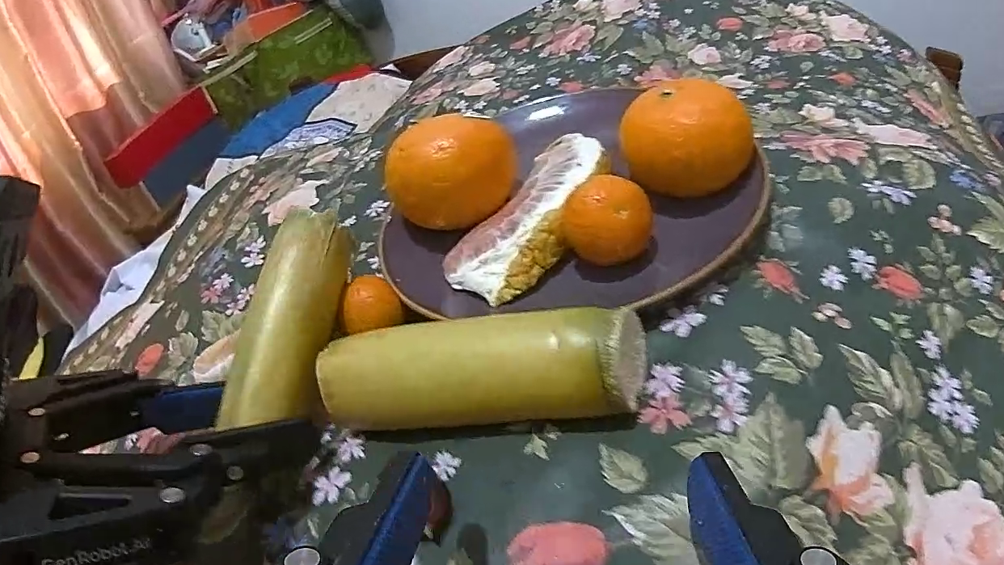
Question: Does moving the plate near (698, 236) to the image centre require decreasing its x-coordinate?
Answer: yes

Question: Is a rightward sweep from the image centre the one that risks meeting the plate near (698, 236)?
Answer: yes

